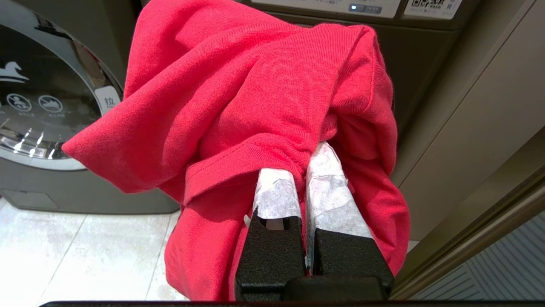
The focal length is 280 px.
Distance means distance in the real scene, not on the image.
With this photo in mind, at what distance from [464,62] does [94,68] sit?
862mm

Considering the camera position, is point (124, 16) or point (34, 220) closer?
point (124, 16)

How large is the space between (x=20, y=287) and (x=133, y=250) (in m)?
0.349

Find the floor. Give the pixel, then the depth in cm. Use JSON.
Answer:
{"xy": [77, 252], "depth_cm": 101.2}

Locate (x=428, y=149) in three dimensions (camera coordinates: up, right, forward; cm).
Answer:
(0.9, 44.3, 78.5)

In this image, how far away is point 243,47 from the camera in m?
0.142

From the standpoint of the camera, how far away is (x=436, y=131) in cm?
73.8

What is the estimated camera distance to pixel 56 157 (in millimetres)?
849

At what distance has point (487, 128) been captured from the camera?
0.716 metres

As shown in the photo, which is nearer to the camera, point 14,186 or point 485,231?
point 485,231

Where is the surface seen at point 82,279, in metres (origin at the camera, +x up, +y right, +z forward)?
(-0.437, -0.660, 0.954)

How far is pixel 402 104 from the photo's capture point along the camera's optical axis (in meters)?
0.703

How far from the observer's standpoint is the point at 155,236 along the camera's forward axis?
1087 millimetres

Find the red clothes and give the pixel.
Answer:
(255, 98)

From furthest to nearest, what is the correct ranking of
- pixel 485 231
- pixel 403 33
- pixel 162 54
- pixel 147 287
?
pixel 147 287 → pixel 403 33 → pixel 485 231 → pixel 162 54

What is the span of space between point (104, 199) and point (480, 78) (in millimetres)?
1223

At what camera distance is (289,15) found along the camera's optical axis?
52.9 centimetres

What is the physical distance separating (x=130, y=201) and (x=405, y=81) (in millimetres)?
1003

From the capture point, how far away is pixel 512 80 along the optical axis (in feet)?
2.006
